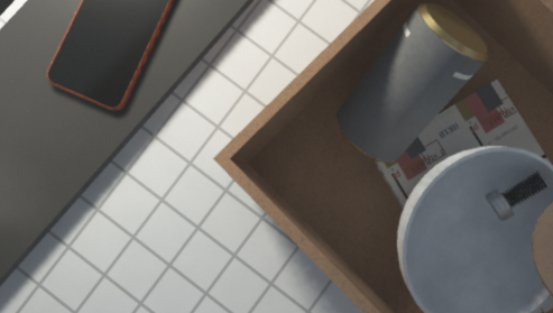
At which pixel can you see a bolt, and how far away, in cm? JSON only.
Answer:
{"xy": [515, 195], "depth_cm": 45.6}

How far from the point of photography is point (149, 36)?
1.754 feet

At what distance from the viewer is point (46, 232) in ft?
1.820

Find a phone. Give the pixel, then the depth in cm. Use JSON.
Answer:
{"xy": [118, 20], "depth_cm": 53.7}

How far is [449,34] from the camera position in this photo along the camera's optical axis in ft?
1.363

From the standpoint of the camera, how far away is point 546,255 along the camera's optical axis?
1.415 ft

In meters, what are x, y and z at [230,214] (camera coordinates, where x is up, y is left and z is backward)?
(-0.052, 0.041, -0.548)

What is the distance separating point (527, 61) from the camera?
0.515m

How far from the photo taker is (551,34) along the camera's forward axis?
444 millimetres

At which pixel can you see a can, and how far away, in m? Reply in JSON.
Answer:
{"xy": [411, 82], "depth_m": 0.436}

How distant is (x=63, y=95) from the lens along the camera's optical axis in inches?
21.50

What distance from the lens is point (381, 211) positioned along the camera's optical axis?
53.6cm
